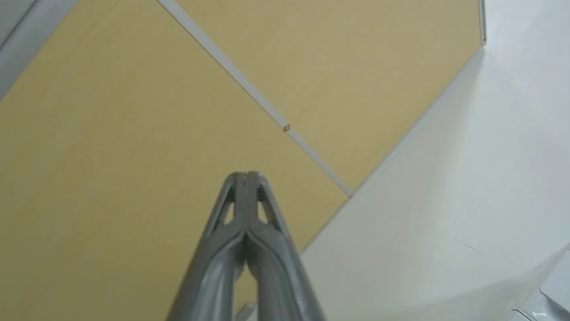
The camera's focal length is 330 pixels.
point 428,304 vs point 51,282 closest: point 51,282
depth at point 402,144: 114.9 centimetres
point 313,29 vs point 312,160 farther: point 312,160
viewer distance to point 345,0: 69.7 centimetres
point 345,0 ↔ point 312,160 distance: 40.9 centimetres
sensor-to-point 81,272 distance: 64.2 centimetres
